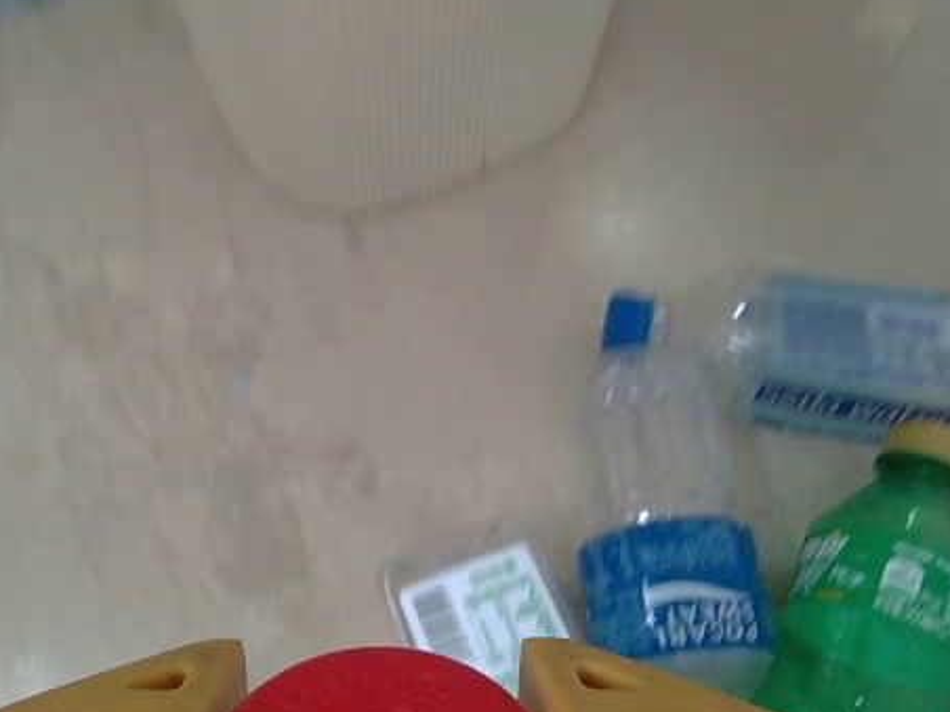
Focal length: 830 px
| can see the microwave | No |
| lens-to-green bottle distance (inches) | 10.9 |
